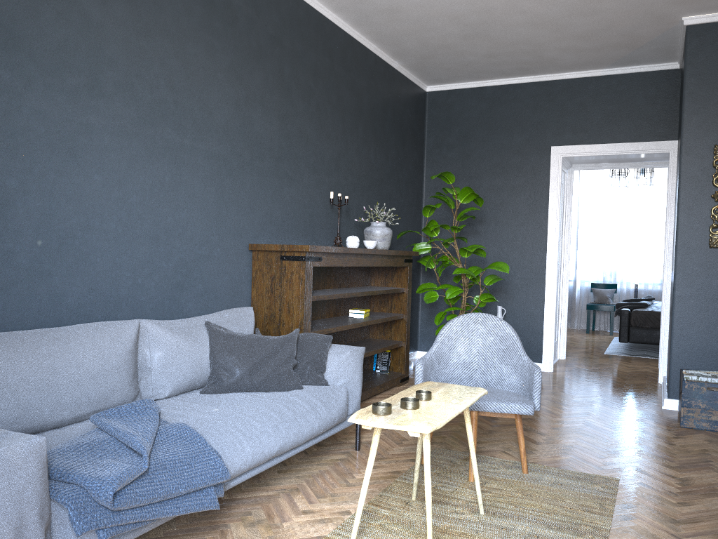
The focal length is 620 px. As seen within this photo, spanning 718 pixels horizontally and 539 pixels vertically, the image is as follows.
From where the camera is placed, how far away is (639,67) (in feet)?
19.4

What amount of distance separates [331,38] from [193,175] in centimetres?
202

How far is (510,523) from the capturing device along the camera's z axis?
262 cm

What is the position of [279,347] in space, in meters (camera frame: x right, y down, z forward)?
(-0.40, 0.34, 3.16)

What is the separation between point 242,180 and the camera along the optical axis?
3.93m

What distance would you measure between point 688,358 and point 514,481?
8.00ft

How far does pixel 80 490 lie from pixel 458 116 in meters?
5.75

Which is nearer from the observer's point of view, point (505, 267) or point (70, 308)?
point (70, 308)

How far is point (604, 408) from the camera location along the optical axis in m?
4.80

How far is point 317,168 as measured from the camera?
4.77 metres

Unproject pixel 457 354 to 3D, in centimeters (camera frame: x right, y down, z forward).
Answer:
(55, 42, 348)

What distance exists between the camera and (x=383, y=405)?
228 cm

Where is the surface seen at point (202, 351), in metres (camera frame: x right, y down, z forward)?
(-0.76, 0.35, 3.04)

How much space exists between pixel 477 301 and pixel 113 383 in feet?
12.2

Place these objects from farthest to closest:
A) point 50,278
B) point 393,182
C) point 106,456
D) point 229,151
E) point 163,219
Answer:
point 393,182 > point 229,151 > point 163,219 > point 50,278 > point 106,456

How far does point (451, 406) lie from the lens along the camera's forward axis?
2.38m

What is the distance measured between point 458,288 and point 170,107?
10.0 feet

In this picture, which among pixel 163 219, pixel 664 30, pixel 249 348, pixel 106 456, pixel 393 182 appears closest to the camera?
pixel 106 456

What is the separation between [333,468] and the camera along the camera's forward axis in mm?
3247

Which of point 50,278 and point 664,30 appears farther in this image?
point 664,30

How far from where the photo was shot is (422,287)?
19.6 ft

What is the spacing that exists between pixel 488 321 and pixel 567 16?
108 inches

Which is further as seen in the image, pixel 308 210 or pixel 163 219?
pixel 308 210
